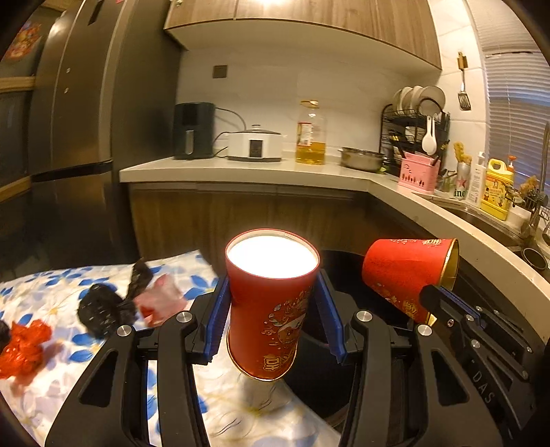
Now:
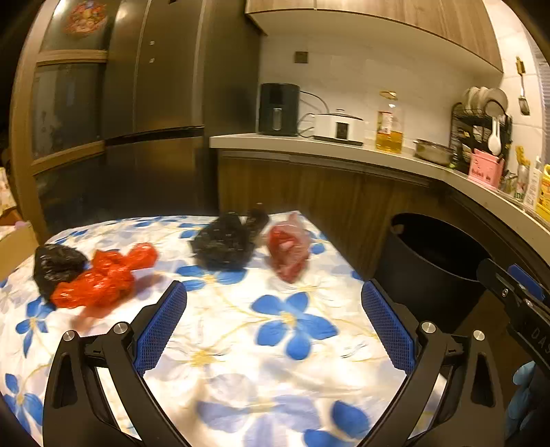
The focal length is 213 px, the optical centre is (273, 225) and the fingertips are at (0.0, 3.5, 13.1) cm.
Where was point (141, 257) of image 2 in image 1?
[38, 334]
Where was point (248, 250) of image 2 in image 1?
[123, 318]
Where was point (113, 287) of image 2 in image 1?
[26, 360]
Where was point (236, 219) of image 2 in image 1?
[104, 291]
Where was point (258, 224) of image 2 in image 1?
[145, 279]
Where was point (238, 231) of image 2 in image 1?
[107, 303]
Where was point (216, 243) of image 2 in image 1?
[92, 316]
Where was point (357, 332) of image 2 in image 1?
[229, 409]
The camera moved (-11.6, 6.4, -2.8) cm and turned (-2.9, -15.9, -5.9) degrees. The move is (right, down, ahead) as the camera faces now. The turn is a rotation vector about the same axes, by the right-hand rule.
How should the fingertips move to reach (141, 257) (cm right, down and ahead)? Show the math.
Match in image 1: (38, 334)
Lens distortion: too large to triangulate
Estimated depth ≈ 22.3 cm
Right of the camera ≈ -16.3 cm
Down from the camera ≈ 4.0 cm
From the fingertips = (right, down, depth) - fingertips = (-16.3, 4.0, 22.3) - (0.0, 3.5, 13.1) = (-16.3, 0.5, 9.2) cm
Between the fingers? no
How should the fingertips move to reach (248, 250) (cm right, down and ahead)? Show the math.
Match in image 1: (123, 318)
Lens distortion: too large to triangulate
Estimated depth ≈ 30.5 cm
Right of the camera ≈ -3.7 cm
Down from the camera ≈ 3.7 cm
From the fingertips = (right, down, depth) - fingertips = (-3.7, 3.7, 30.5) - (0.0, 3.5, 13.1) = (-3.7, 0.2, 17.4) cm
Between the fingers? no
